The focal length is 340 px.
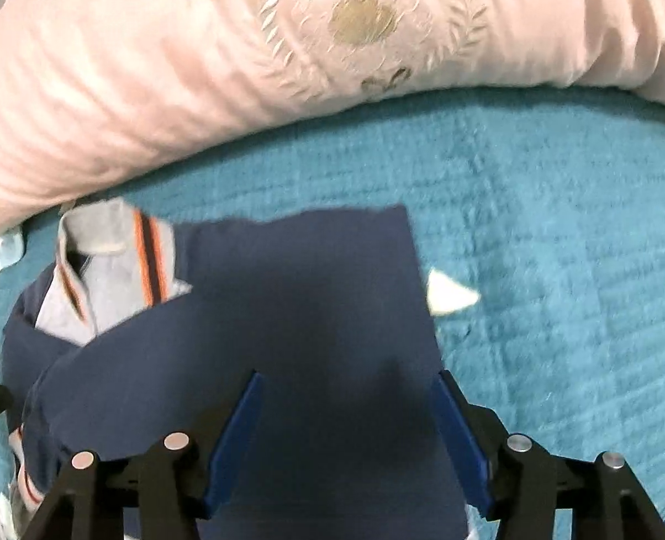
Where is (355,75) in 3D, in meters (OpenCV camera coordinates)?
(0.015, -0.126, 0.198)

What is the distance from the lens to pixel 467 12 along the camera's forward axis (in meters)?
0.146

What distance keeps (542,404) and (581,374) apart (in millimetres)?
35

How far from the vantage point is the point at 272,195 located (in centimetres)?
26.1

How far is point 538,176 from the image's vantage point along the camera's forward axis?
22.4 centimetres

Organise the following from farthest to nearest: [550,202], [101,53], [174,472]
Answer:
[550,202] > [101,53] > [174,472]

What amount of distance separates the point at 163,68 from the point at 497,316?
269 mm

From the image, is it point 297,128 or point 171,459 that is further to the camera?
point 297,128

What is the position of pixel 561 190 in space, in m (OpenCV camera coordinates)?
(0.175, -0.063, 0.217)

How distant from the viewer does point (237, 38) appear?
16.8cm

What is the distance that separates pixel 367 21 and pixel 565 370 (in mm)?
245

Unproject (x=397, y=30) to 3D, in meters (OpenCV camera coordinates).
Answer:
(0.037, -0.140, 0.161)

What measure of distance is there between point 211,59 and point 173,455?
21.2cm

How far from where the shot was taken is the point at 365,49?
177 mm

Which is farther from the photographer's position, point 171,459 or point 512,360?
point 512,360

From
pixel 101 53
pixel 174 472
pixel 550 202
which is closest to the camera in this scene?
pixel 174 472

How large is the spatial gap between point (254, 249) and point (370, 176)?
100 mm

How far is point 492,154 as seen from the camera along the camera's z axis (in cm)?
23.6

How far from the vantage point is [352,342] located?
19.5cm

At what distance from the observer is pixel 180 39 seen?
0.159m

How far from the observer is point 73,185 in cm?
24.3

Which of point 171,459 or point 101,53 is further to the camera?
point 101,53

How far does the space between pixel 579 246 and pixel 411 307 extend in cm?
13.7
